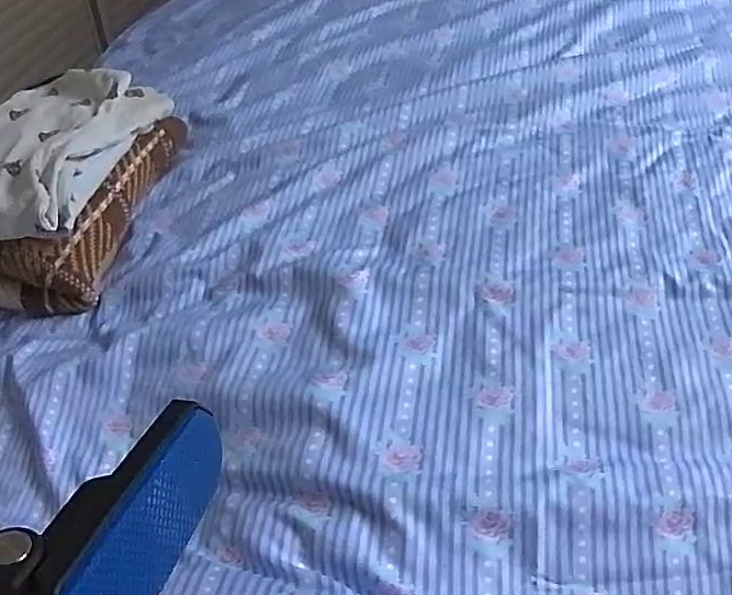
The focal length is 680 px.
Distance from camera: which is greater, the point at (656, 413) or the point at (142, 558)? The point at (656, 413)
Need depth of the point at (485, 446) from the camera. 38.7 cm
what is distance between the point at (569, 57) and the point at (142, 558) 69.3 cm
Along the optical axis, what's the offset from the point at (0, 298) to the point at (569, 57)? 13.7 cm
